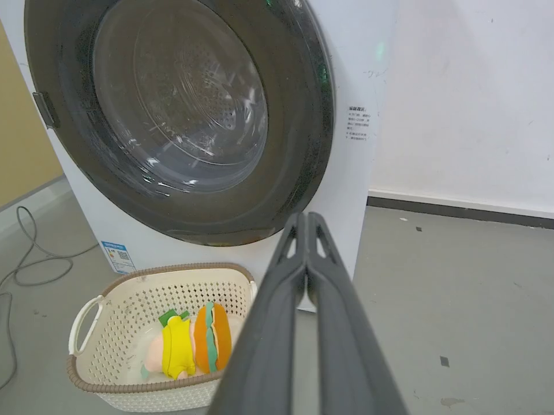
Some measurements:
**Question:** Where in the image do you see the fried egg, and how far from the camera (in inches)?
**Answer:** Fried egg not visible.

